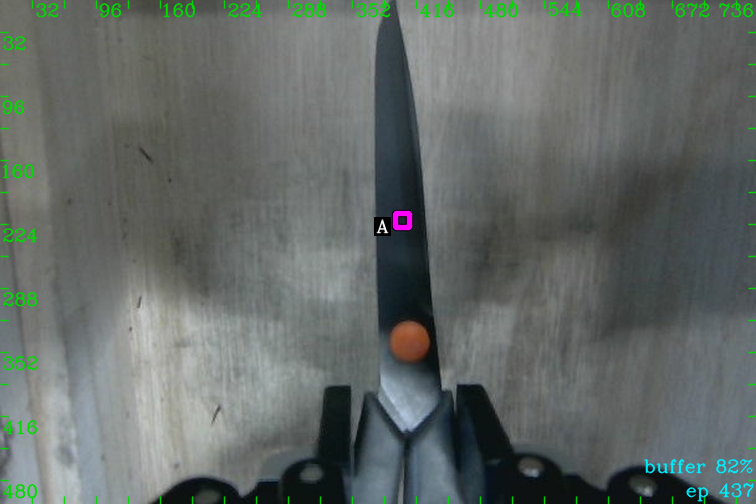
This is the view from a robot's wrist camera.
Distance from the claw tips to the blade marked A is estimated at 2.3 inches.
